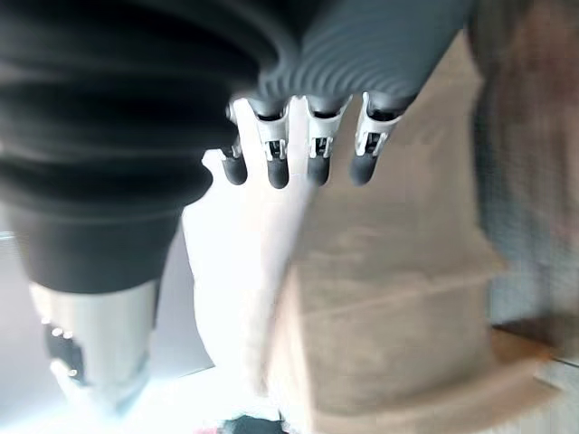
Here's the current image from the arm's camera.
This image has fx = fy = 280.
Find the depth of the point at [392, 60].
7.9 centimetres.
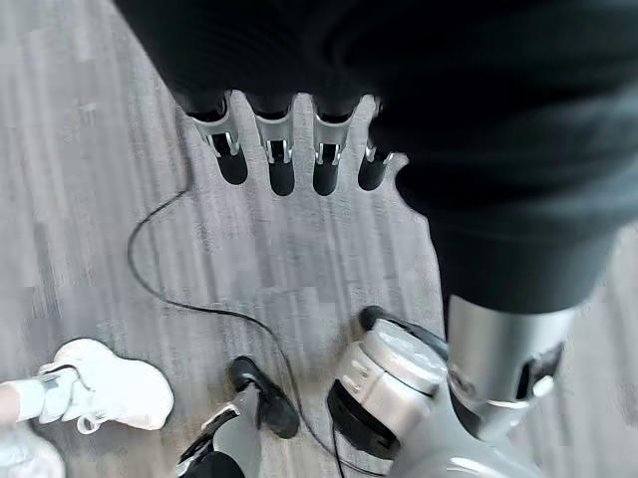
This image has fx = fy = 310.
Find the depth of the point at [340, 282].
65.2 centimetres.
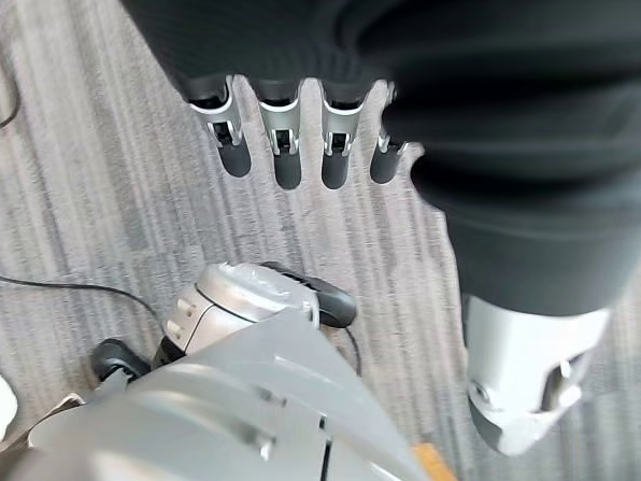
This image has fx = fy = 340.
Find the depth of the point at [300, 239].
60.7 centimetres.
